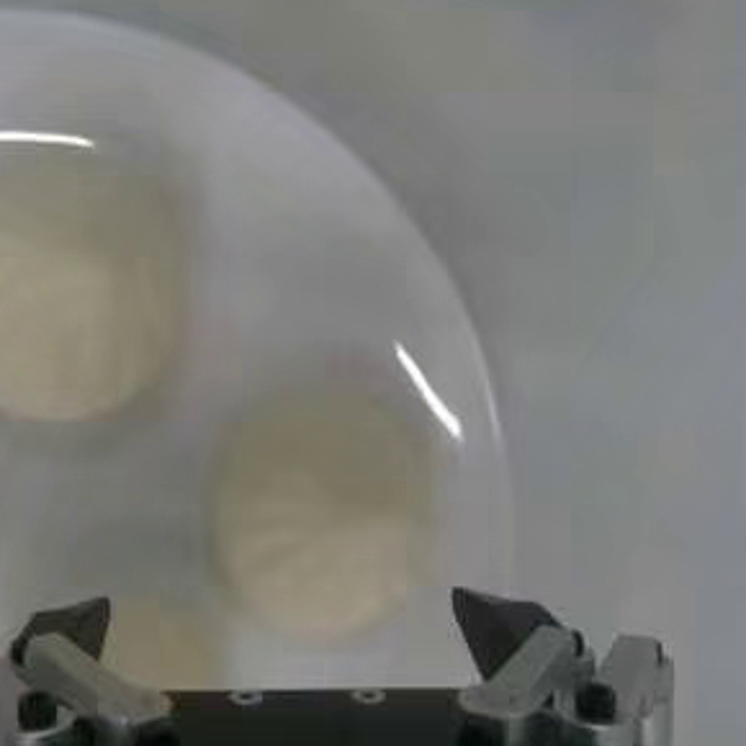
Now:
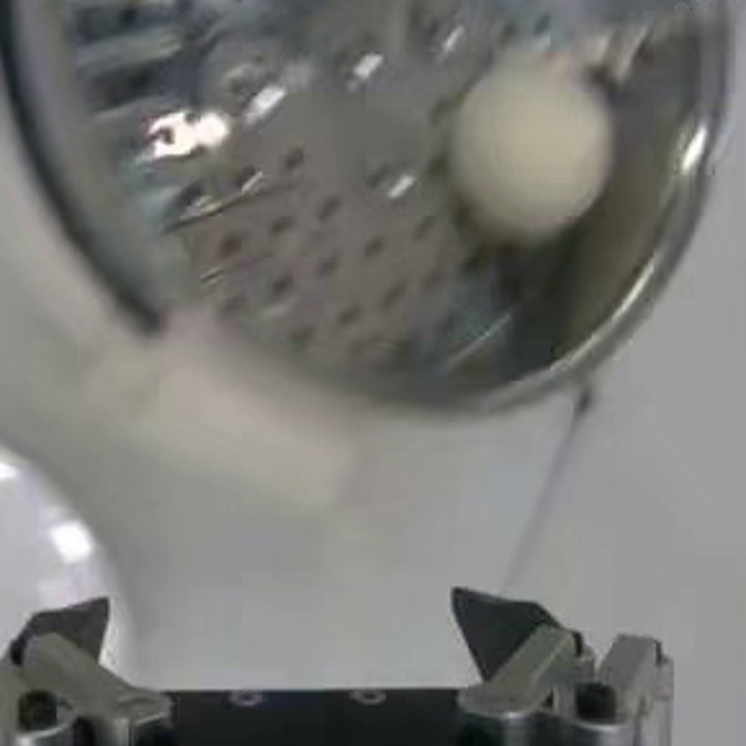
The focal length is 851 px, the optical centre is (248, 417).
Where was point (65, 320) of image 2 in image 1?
out of view
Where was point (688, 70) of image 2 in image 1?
out of view
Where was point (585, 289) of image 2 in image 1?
out of view
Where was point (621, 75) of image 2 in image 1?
out of view
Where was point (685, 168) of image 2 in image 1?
out of view
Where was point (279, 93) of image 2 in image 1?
out of view
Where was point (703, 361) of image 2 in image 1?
out of view
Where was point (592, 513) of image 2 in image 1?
out of view
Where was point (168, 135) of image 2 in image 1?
out of view
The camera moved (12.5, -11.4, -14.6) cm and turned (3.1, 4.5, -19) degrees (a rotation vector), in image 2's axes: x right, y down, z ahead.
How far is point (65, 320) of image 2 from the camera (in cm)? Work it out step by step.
Same point in image 1: out of view, so can't triangulate
Estimated depth ≈ 42.9 cm
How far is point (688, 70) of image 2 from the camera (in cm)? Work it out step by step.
Same point in image 1: out of view, so can't triangulate
Estimated depth ≈ 36.2 cm
